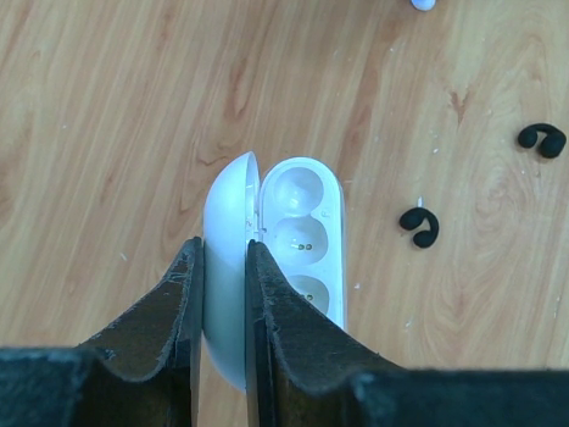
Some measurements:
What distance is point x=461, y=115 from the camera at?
375 millimeters
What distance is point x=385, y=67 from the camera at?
390 millimeters
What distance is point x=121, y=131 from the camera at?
415 millimeters
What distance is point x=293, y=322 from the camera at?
91 millimeters
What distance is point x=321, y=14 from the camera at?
406 millimeters
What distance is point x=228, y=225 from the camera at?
138 millimeters
